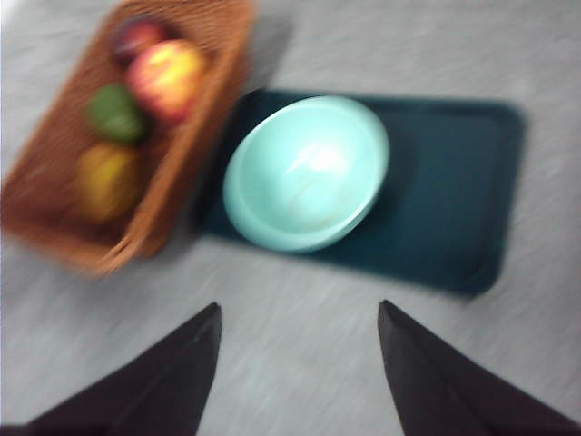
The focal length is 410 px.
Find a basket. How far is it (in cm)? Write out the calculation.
Position in the image: (41, 215)
Edge pixels: (63, 85), (206, 157)
Size in pixels = sqrt((206 - 63)^2 + (157 - 85)^2) = 160 px
True size ≈ 17.1 cm
Depth = focal length * true size / size in pixels = 410 * 17.1 / 160 = 43.8 cm
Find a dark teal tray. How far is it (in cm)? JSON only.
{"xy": [434, 229], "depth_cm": 31.8}
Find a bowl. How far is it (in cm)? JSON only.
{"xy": [305, 174], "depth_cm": 36.8}
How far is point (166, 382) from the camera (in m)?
0.084
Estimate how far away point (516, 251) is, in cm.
29.6
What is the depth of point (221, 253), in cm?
37.4
